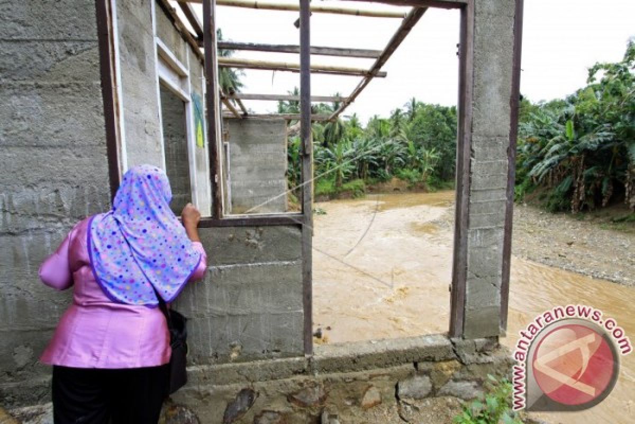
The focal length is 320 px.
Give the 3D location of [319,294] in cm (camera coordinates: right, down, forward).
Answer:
(3, 130, 512)

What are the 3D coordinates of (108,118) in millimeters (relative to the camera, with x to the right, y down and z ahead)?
(-1215, -542, 1881)

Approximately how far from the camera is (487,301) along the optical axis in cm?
255

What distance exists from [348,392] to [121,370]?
1.54 metres

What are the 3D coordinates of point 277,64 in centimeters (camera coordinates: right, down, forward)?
(-54, -200, 441)

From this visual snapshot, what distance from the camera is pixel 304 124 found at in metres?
2.14

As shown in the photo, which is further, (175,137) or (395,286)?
(395,286)

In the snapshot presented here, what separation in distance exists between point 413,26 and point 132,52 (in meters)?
2.28

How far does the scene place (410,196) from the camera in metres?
19.1

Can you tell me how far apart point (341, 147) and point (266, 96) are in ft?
40.4

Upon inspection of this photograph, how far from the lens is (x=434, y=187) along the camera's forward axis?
21391 mm

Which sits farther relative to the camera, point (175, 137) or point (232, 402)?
point (175, 137)

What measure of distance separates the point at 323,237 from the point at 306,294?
659 cm

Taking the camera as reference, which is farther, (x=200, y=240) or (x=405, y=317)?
(x=405, y=317)

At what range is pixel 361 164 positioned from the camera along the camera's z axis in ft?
67.4

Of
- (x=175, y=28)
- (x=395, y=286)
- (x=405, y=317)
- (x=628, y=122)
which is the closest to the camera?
(x=175, y=28)

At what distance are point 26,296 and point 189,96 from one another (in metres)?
2.91

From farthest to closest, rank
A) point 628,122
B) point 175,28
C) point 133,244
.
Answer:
point 628,122, point 175,28, point 133,244

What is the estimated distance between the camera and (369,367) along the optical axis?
2.40 meters

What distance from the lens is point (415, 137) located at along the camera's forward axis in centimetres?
2228

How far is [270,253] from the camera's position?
2.23 metres

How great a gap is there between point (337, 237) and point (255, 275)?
22.4 feet

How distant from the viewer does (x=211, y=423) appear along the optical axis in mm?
2258
